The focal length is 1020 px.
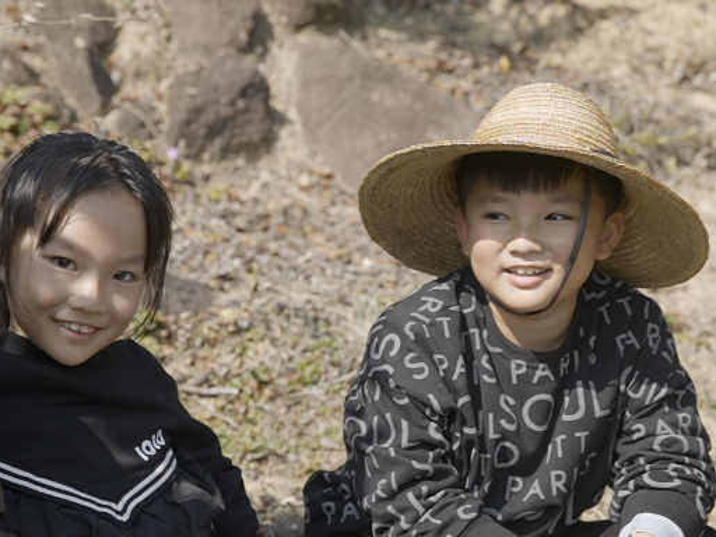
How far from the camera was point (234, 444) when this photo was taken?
378cm

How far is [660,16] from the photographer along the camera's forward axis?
24.0ft

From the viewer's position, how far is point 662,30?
7192 millimetres

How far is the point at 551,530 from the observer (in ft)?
9.50

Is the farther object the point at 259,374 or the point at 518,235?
the point at 259,374

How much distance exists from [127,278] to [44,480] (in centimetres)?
51

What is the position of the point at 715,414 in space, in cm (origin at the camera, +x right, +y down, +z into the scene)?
(155, 63, 438)

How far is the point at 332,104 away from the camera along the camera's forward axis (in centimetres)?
559

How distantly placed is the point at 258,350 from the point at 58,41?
2.25 metres

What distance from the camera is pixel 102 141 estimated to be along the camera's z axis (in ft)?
8.33

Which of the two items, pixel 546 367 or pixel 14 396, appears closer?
pixel 14 396

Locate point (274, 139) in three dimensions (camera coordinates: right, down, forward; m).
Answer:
(-0.46, -0.71, 5.56)

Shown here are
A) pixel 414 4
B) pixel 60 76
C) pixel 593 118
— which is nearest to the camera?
pixel 593 118

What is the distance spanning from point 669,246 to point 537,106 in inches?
23.5

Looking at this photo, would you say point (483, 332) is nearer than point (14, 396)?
No

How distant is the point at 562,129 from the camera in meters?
2.68

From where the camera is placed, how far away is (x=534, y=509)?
2813 mm

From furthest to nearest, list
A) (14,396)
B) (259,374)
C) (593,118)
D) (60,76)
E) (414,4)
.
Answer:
(414,4)
(60,76)
(259,374)
(593,118)
(14,396)

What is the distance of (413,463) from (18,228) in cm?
113

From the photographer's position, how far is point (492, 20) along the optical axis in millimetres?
6920

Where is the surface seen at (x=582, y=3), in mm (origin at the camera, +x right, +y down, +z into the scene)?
(1604, -1894, 7243)

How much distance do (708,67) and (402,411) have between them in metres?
5.17

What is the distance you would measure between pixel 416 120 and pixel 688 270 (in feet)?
9.05
